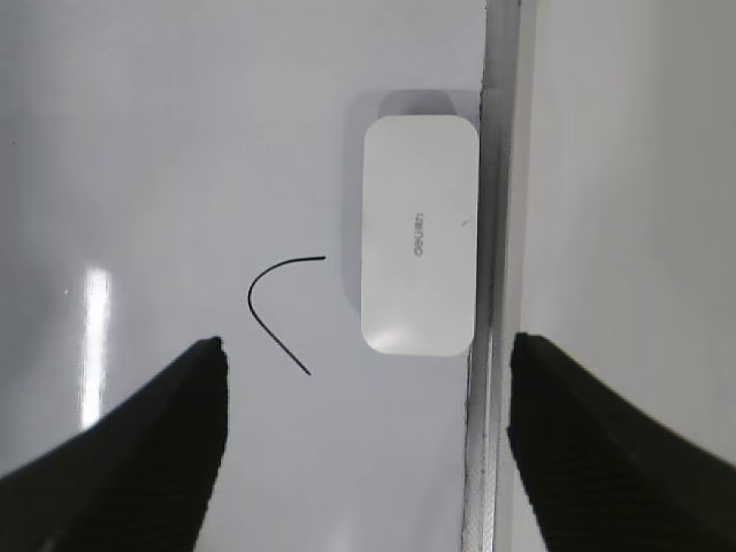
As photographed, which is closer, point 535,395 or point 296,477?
point 535,395

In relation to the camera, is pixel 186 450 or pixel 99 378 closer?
pixel 186 450

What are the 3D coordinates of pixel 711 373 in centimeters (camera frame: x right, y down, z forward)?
(19.0, 6.6, 31.7)

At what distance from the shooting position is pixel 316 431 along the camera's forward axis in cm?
34.0

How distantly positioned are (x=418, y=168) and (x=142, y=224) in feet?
0.574

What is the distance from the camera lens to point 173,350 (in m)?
0.350

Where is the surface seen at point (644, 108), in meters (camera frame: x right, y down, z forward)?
(0.151, -0.081, 0.314)

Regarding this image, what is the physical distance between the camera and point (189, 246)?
34.6cm

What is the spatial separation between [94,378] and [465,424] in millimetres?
230

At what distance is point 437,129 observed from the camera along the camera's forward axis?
0.301 metres

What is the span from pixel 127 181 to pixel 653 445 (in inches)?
13.31

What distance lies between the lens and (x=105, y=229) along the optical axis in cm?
35.2

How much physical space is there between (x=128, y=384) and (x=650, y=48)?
1.191 ft

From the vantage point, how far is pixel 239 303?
343 mm

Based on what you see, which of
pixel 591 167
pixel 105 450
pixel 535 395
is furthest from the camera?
pixel 591 167

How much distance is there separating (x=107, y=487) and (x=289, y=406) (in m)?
0.280

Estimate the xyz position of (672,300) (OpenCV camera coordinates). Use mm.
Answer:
(168, 26, 318)

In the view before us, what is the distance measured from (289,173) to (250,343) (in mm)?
106

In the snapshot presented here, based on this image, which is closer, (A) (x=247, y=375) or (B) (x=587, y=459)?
(B) (x=587, y=459)

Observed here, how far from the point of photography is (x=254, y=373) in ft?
1.127

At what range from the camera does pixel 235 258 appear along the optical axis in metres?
0.342

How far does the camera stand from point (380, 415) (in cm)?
33.5

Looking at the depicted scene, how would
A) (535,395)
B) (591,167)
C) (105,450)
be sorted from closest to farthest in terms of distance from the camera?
(105,450) < (535,395) < (591,167)
